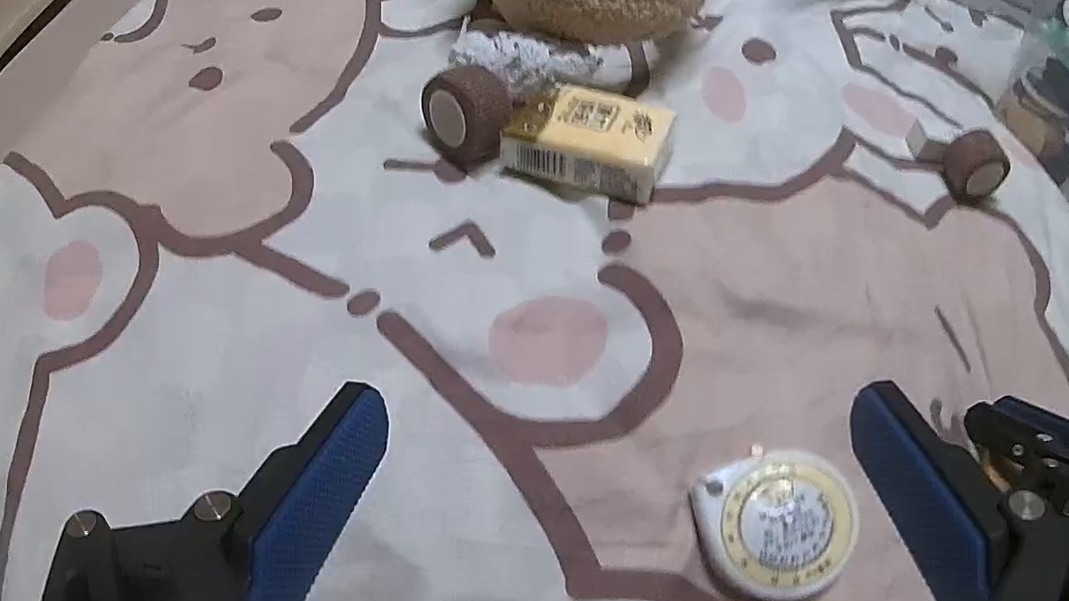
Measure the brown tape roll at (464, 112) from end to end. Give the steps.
Actual size ≈ 4.9 cm
Edge pixels: (447, 159), (480, 66)
Size in the image = √((480 - 447)² + (159 - 66)²) = 99 px
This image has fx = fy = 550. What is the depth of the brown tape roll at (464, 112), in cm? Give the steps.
Depth = focal length · actual size / size in the image = 550 · 4.9 / 99 = 27.2 cm
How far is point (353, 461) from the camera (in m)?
0.092
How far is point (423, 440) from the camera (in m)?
0.168
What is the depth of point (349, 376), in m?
0.178
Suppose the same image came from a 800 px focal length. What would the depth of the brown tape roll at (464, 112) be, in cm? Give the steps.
Depth = focal length · actual size / size in the image = 800 · 4.9 / 99 = 39.6 cm
